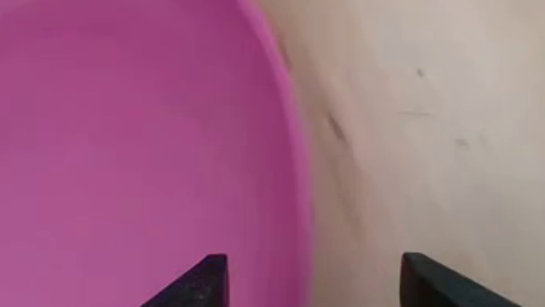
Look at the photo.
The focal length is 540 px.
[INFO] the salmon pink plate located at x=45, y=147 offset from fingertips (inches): 3.3 to the left, 0.2 up, 2.7 forward
